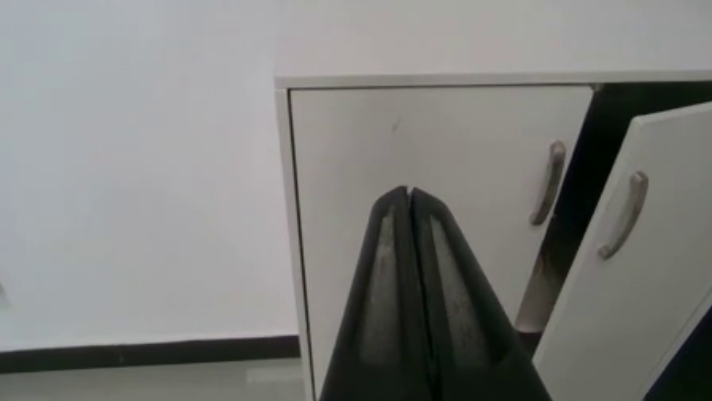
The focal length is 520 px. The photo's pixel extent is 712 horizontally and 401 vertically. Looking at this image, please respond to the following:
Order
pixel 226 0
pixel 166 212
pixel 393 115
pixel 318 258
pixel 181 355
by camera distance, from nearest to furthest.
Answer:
pixel 393 115 → pixel 318 258 → pixel 226 0 → pixel 166 212 → pixel 181 355

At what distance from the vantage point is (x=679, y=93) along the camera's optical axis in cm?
40.4

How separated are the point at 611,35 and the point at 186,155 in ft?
1.66

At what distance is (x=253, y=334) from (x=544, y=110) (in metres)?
0.71

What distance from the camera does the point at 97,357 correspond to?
0.93 meters

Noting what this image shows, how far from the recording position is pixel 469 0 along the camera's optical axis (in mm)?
485

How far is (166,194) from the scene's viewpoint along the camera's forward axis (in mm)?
725

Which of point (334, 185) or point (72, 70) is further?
point (72, 70)

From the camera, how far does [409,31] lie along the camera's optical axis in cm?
41.9

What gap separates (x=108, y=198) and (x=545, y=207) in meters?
0.57

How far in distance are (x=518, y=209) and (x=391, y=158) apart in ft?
0.42

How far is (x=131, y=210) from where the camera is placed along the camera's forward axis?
0.74m

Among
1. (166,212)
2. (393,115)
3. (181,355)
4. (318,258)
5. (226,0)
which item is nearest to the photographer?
(393,115)

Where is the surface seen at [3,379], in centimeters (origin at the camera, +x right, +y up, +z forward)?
(-63.2, -32.1, 93.6)

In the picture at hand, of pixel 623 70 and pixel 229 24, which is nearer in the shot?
pixel 623 70

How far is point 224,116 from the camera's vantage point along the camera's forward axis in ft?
2.15

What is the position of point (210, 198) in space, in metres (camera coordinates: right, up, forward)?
(-0.201, 0.002, 0.734)

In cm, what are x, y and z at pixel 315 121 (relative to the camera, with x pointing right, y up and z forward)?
(-2.8, 5.4, 37.0)

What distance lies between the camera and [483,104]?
0.38 meters

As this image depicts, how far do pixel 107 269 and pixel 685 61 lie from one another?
782 millimetres

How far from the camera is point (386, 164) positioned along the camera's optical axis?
400mm

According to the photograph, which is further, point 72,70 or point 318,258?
point 72,70

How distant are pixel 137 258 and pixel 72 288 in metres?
0.13
